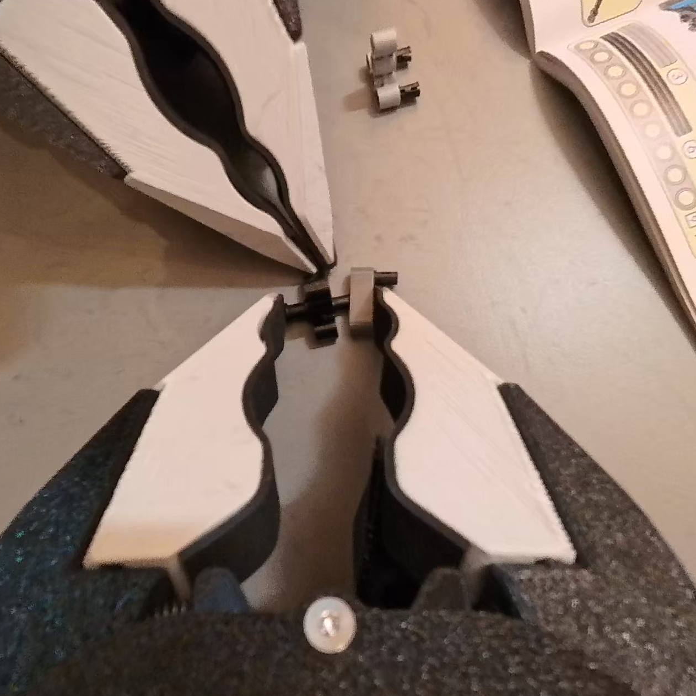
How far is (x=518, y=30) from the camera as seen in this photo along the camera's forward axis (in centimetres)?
17.1

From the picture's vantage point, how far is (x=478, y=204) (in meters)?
0.159

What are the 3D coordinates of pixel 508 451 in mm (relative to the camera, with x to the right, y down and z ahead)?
(28, 18, 80)

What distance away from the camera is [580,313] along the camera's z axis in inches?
5.89

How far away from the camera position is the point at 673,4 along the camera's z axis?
0.159 metres

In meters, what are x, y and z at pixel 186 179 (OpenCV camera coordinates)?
(-0.045, -0.047, 0.122)

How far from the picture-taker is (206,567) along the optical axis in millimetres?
60

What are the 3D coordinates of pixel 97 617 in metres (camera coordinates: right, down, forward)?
(-0.032, 0.034, 0.055)

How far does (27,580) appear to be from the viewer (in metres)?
0.059

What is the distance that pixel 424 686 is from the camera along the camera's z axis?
4.7 centimetres

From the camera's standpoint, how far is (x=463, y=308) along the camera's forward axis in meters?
0.153

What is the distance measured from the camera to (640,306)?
14.9 centimetres
